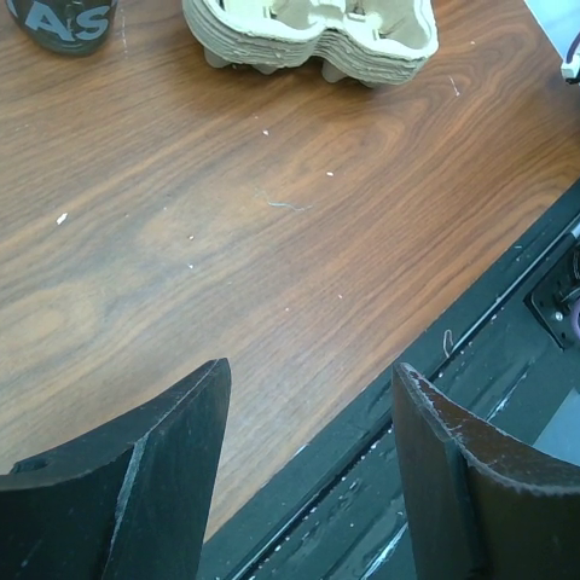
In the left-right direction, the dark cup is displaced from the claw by 6 in to the left.
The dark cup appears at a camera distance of 12 in.
